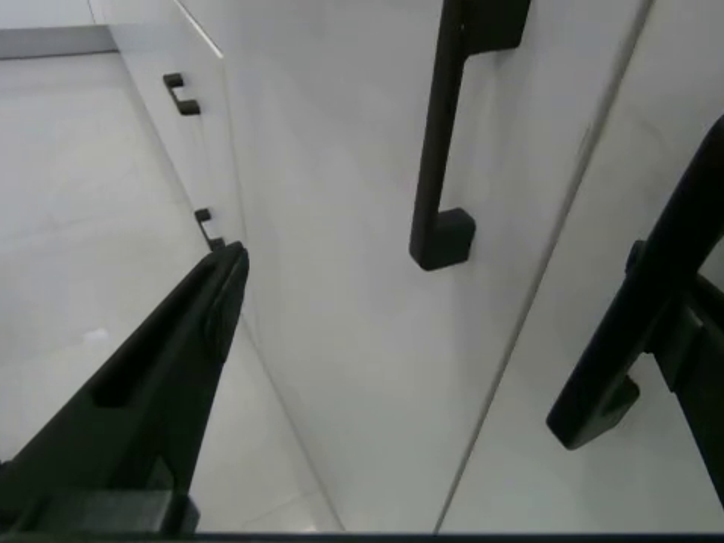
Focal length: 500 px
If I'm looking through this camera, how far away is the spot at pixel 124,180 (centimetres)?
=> Around 120.3 centimetres
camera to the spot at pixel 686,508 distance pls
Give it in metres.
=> Around 0.120 metres
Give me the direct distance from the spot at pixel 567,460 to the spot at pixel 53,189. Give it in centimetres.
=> Around 132.3 centimetres
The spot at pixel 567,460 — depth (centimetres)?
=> Around 15.8 centimetres
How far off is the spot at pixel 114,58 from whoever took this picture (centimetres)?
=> Around 166.0 centimetres
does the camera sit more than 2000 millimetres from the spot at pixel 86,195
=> No
